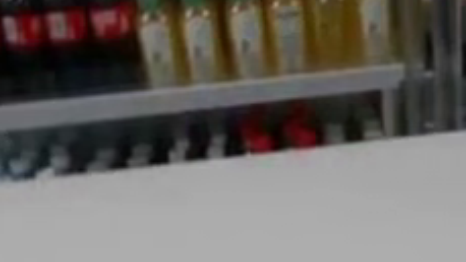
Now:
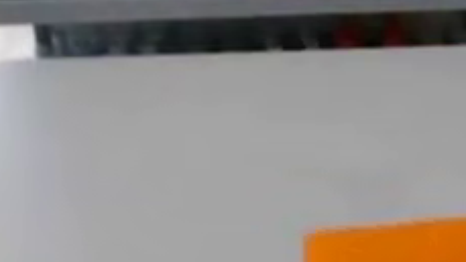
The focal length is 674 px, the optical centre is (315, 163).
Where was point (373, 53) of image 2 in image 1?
[215, 163]
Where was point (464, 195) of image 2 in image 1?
out of view
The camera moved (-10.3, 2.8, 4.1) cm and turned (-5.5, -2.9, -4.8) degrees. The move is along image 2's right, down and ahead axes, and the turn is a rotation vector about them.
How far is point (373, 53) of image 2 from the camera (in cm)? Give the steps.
Match in image 1: (215, 163)
Lens distortion: small
Without the rotation = (215, 163) rotated by (5.5, 2.9, 4.8) degrees = (252, 91)
Shift in x = 252 - 373 = -121 px
Pixels from centre = 252 - 315 = -63 px
Depth = (focal length · move right - pixels from centre · move ahead) / shift = (674 · (-10.3) - (-63) · 4.1) / (-121) = (-6942.2 - (-258.3)) / (-121) = -6683.9 / (-121) = 55.2 cm
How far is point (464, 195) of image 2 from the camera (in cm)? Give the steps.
Match in image 1: out of view, so can't triangulate
Estimated depth ≈ 36.1 cm
